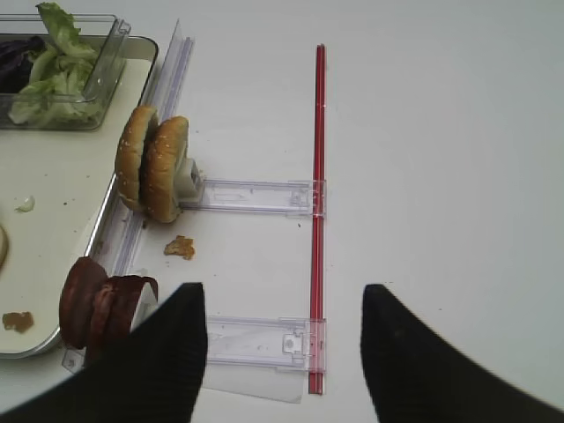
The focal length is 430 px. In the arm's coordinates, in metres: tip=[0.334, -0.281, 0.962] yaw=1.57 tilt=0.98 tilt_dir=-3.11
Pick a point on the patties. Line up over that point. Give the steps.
Patties: at (98, 303)
Spot straight below the gripper: below the image
Offset right in the image ≈ -0.126 m
Offset up in the image ≈ 0.064 m
Image right, in the arm's axes = (cos(yaw), sin(yaw)) = (cos(1.57), sin(1.57)) = (0.001, 1.000)
Image up, in the arm's axes = (-sin(yaw), cos(yaw)) = (-1.000, 0.001)
Move = offset right × image right + offset up × image up = -0.126 × (0.001, 1.000) + 0.064 × (-1.000, 0.001) = (-0.064, -0.126) m
New position = tip + move = (0.334, -0.281) + (-0.064, -0.126) = (0.270, -0.407) m
Distance to move = √((-0.064)² + (-0.126)²) = 0.141 m
Already lined up (within 0.02 m)? 0.141 ≥ 0.02, so no
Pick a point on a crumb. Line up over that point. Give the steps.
Crumb: at (179, 247)
Spot straight below the gripper: below the image
Offset right in the image ≈ -0.098 m
Offset up in the image ≈ 0.136 m
Image right, in the arm's axes = (cos(yaw), sin(yaw)) = (cos(1.57), sin(1.57)) = (0.001, 1.000)
Image up, in the arm's axes = (-sin(yaw), cos(yaw)) = (-1.000, 0.001)
Move = offset right × image right + offset up × image up = -0.098 × (0.001, 1.000) + 0.136 × (-1.000, 0.001) = (-0.136, -0.098) m
New position = tip + move = (0.334, -0.281) + (-0.136, -0.098) = (0.198, -0.379) m
Distance to move = √((-0.136)² + (-0.098)²) = 0.168 m
Already lined up (within 0.02 m)? 0.168 ≥ 0.02, so no
